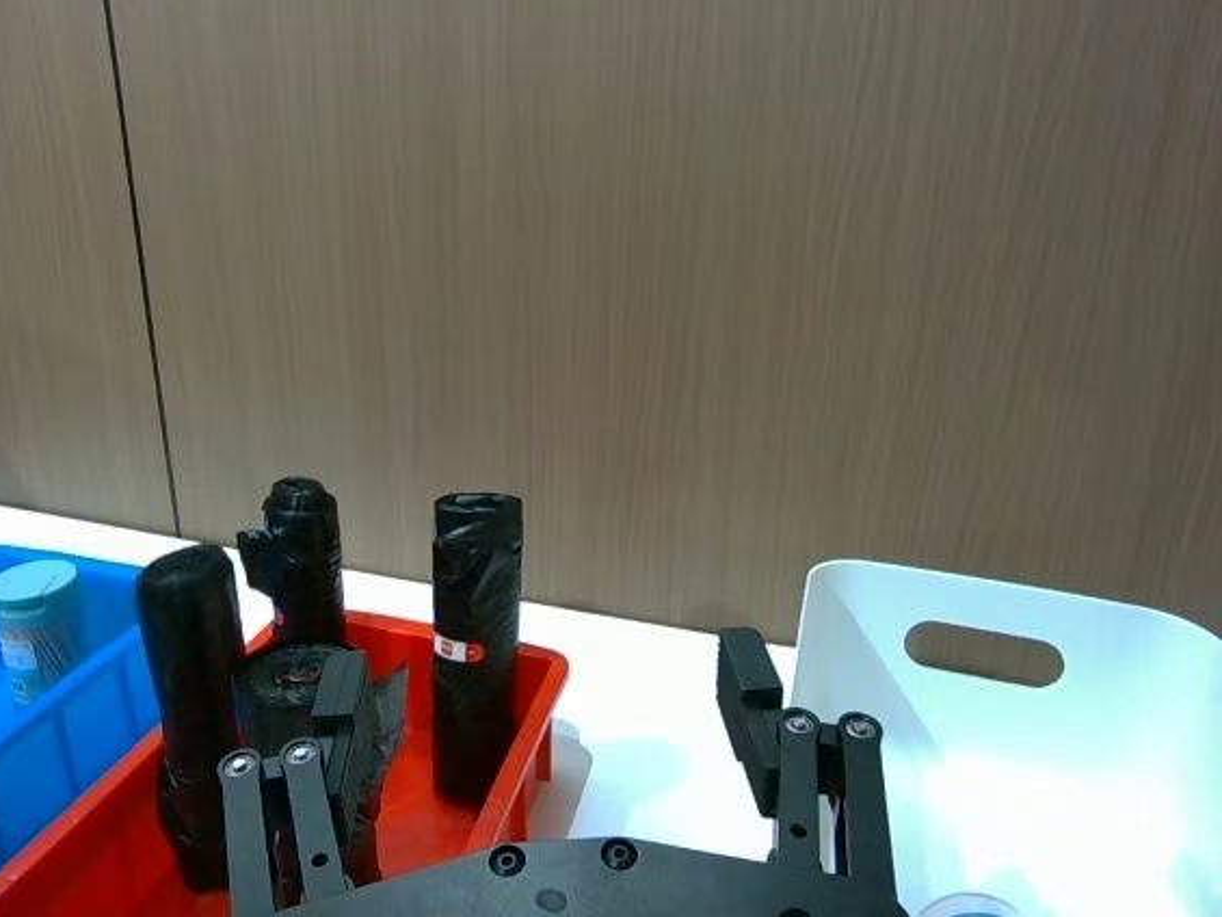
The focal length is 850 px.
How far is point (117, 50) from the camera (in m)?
0.621
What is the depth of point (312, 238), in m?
0.621
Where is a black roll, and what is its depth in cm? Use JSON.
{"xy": [479, 533], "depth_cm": 41.8}
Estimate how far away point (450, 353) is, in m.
0.614
